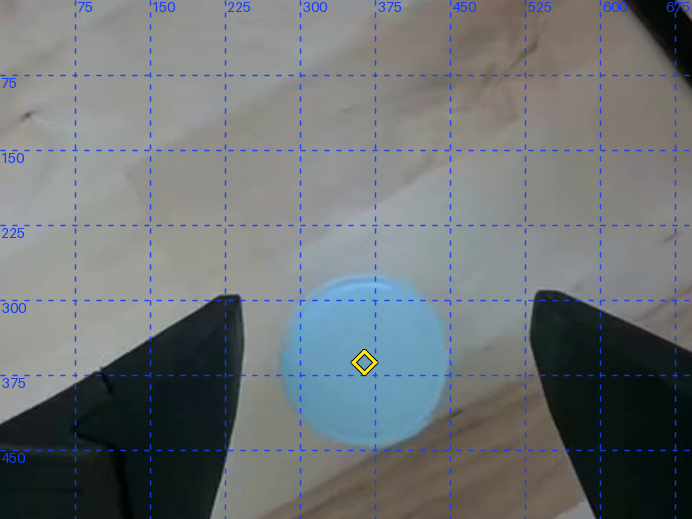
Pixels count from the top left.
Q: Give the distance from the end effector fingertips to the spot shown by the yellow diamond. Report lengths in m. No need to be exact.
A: 0.02
